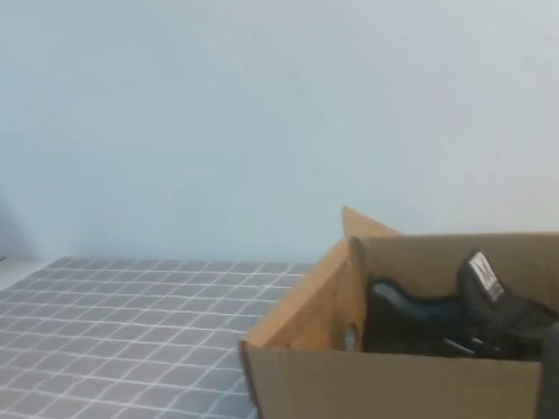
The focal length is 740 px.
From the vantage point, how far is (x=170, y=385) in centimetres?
74.0

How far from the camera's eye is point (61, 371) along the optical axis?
814 millimetres

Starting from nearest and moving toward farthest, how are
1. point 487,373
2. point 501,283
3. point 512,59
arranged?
point 487,373 < point 501,283 < point 512,59

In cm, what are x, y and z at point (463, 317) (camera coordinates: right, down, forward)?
(15.0, 8.8, 59.9)

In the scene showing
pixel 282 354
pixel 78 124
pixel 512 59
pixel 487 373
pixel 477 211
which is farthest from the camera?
pixel 78 124

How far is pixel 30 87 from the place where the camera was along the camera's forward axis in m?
1.052

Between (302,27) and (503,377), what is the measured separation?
521 millimetres

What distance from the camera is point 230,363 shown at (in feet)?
2.489

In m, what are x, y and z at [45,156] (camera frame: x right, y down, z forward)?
(-0.337, -0.076, 1.096)

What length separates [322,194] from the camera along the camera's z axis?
0.939 metres

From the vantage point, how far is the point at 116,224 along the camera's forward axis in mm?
1099

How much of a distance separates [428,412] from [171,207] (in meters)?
0.629

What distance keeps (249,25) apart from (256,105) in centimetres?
9.7

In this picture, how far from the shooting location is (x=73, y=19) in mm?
976

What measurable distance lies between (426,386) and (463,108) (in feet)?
1.367

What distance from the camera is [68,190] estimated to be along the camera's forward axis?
110.7 centimetres

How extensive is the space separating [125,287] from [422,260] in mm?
482

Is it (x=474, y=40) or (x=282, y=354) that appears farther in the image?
(x=474, y=40)

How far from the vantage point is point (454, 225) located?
2.861 ft

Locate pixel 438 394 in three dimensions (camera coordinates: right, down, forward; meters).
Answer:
(0.103, 0.120, 0.475)

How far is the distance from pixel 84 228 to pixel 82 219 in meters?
0.014

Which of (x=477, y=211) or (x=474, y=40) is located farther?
(x=477, y=211)

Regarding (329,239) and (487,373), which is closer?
(487,373)
